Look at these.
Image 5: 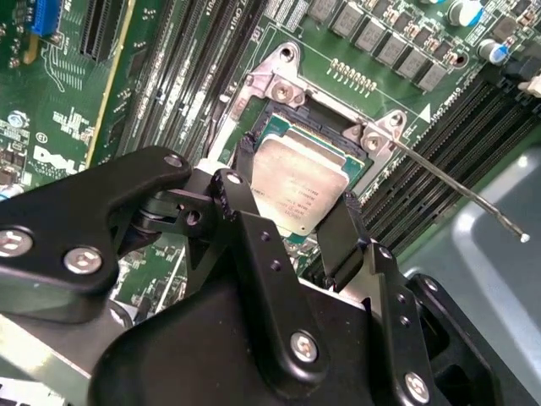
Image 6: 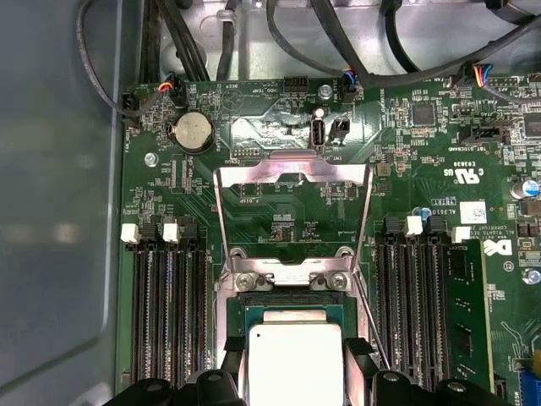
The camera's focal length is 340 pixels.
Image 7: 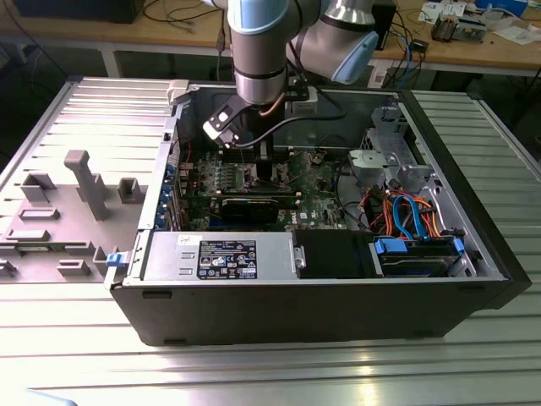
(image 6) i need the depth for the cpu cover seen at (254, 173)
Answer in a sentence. It's 5.1 inches away.
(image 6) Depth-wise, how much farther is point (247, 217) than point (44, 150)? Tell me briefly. 2.0 inches.
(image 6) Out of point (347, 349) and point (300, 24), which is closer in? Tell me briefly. Closer: point (347, 349)
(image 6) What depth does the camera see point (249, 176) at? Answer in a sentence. Point (249, 176) sits about 5.2 inches away.
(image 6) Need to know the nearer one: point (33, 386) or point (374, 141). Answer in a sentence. Point (33, 386) is closer.
